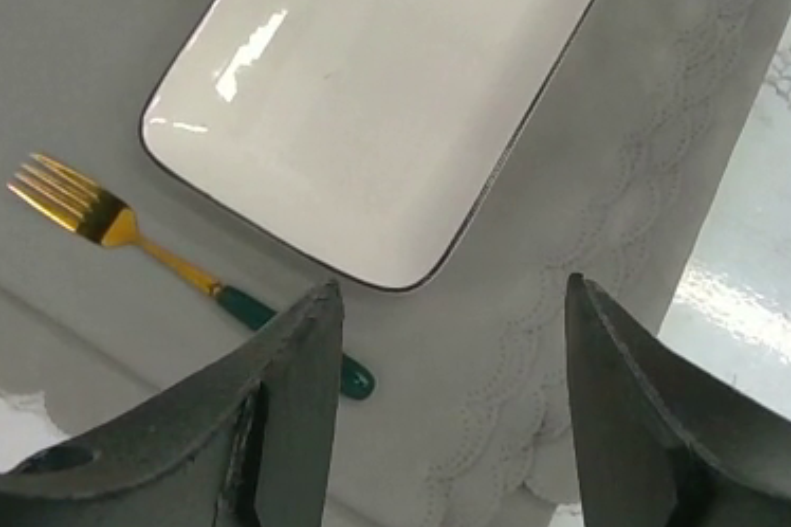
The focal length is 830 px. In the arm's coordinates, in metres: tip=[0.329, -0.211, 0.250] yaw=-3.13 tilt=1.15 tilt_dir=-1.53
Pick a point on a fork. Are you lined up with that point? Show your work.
Fork: pixel (64, 195)
Spot straight below the gripper: (495, 374)
Gap right in the image ~ -0.202 m
Gap up in the image ~ 0.084 m
Image right, in the arm's axes = (cos(yaw), sin(yaw)) = (cos(-3.13), sin(-3.13)) = (-1.000, -0.012)
Image up, in the arm's axes = (-sin(yaw), cos(yaw)) = (0.012, -1.000)
Move = gap right * image right + gap up * image up = -0.202 * (-1.000, -0.012) + 0.084 * (0.012, -1.000) = (0.203, -0.082) m
New position = tip + move = (0.329, -0.211) + (0.203, -0.082) = (0.532, -0.293) m
Length of the move = sqrt(0.203**2 + (-0.082)**2) = 0.219 m
Lined up (within 0.02 m)? 0.219 >= 0.02, so no
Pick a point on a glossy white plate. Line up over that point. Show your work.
Glossy white plate: pixel (356, 83)
Spot straight below the gripper: (495, 374)
Gap right in the image ~ -0.062 m
Gap up in the image ~ 0.135 m
Image right, in the arm's axes = (cos(yaw), sin(yaw)) = (cos(-3.13), sin(-3.13)) = (-1.000, -0.012)
Image up, in the arm's axes = (-sin(yaw), cos(yaw)) = (0.012, -1.000)
Move = gap right * image right + gap up * image up = -0.062 * (-1.000, -0.012) + 0.135 * (0.012, -1.000) = (0.064, -0.134) m
New position = tip + move = (0.329, -0.211) + (0.064, -0.134) = (0.393, -0.345) m
Length of the move = sqrt(0.064**2 + (-0.134)**2) = 0.148 m
Lined up before the move (within 0.02 m)? 0.148 >= 0.02, so no
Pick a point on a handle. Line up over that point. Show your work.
Handle: pixel (356, 379)
Spot straight below the gripper: (495, 374)
Gap right in the image ~ -0.061 m
Gap up in the image ~ -0.002 m
Image right, in the arm's axes = (cos(yaw), sin(yaw)) = (cos(-3.13), sin(-3.13)) = (-1.000, -0.012)
Image up, in the arm's axes = (-sin(yaw), cos(yaw)) = (0.012, -1.000)
Move = gap right * image right + gap up * image up = -0.061 * (-1.000, -0.012) + (-0.002) * (0.012, -1.000) = (0.061, 0.003) m
New position = tip + move = (0.329, -0.211) + (0.061, 0.003) = (0.390, -0.208) m
Length of the move = sqrt(0.061**2 + 0.003**2) = 0.061 m
Lined up before the move (within 0.02 m)? 0.061 >= 0.02, so no
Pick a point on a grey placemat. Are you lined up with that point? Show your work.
Grey placemat: pixel (47, 47)
Spot straight below the gripper: (495, 374)
Gap right in the image ~ -0.219 m
Gap up in the image ~ 0.161 m
Image right, in the arm's axes = (cos(yaw), sin(yaw)) = (cos(-3.13), sin(-3.13)) = (-1.000, -0.012)
Image up, in the arm's axes = (-sin(yaw), cos(yaw)) = (0.012, -1.000)
Move = gap right * image right + gap up * image up = -0.219 * (-1.000, -0.012) + 0.161 * (0.012, -1.000) = (0.221, -0.158) m
New position = tip + move = (0.329, -0.211) + (0.221, -0.158) = (0.550, -0.369) m
Length of the move = sqrt(0.221**2 + (-0.158)**2) = 0.272 m
Lined up (within 0.02 m)? 0.272 >= 0.02, so no
